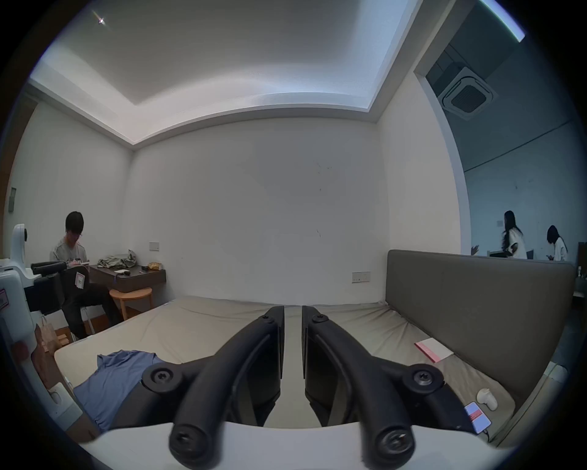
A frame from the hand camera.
**If I'm looking through this camera, how far away is the point at (254, 192)? Report lengths in metres.**
1.53

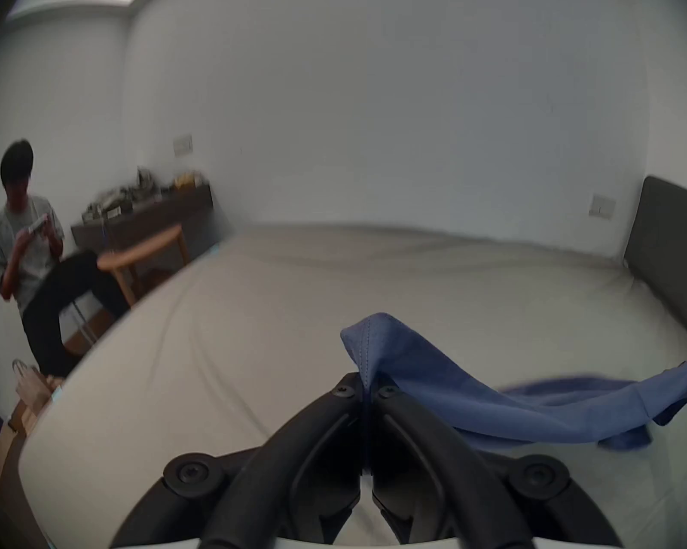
**If I'm looking through this camera, how far away is the point at (552, 146)? Report lengths in metres.**
0.64

